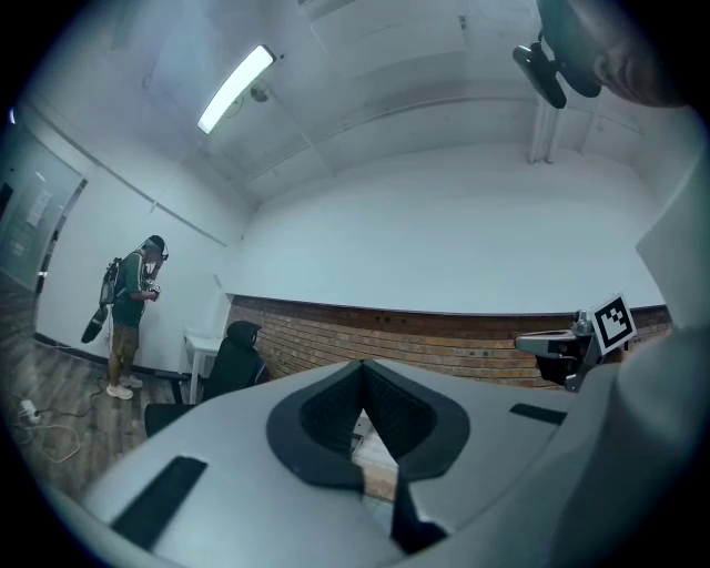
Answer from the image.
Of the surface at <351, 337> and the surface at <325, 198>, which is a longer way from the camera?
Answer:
Looks like the surface at <325, 198>.
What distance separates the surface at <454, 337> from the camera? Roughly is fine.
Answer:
I'd say 3 feet.
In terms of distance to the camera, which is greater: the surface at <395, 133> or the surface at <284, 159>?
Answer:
Probably the surface at <284, 159>.
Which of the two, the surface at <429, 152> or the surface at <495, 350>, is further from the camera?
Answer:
The surface at <429, 152> is further.
